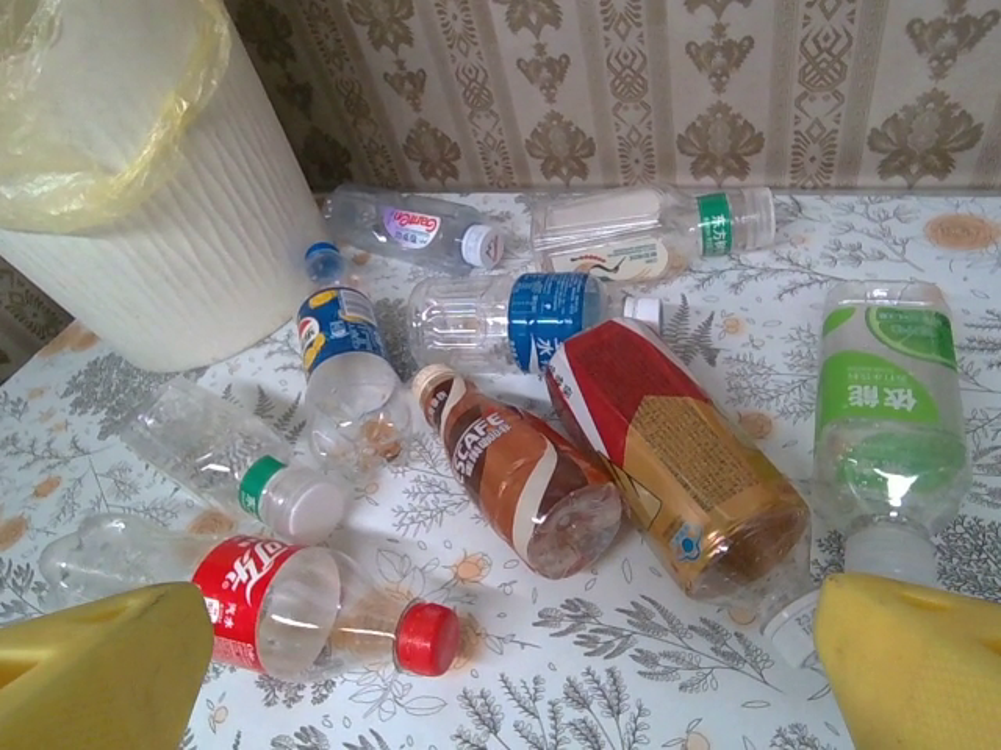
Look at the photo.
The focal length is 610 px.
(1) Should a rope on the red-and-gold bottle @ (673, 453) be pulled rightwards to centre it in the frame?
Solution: no
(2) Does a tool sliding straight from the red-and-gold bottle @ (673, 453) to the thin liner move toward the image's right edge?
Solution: no
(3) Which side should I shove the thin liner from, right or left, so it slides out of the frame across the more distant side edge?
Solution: left
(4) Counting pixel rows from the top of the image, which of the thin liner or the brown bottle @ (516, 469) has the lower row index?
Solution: the thin liner
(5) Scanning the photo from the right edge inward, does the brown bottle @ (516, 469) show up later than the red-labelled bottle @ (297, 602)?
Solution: no
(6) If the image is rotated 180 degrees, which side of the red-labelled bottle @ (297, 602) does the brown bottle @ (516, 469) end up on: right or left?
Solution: left
